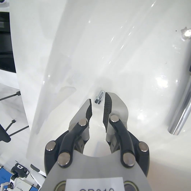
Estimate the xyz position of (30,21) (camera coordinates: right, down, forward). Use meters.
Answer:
(-0.094, -0.107, 0.118)

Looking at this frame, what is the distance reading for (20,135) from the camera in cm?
157.5

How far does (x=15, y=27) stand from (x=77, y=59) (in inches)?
4.64

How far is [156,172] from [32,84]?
356mm

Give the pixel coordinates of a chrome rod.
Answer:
(184, 108)

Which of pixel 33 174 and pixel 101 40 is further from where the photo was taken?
pixel 33 174

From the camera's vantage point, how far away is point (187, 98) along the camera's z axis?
9.3 centimetres

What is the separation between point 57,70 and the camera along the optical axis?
0.14m

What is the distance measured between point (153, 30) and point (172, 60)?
0.04 metres

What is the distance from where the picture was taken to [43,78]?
16.0 centimetres

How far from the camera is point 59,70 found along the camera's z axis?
0.14 meters

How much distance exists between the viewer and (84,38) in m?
0.11

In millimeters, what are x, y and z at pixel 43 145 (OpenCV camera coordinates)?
(-168, 160, 286)

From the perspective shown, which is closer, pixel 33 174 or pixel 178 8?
pixel 178 8

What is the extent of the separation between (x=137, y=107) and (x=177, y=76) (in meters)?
0.07

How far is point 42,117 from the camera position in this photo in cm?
21.9

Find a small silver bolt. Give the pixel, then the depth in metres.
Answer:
[98,100], 0.147 metres

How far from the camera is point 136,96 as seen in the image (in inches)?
5.01

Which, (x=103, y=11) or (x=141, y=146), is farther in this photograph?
(x=103, y=11)
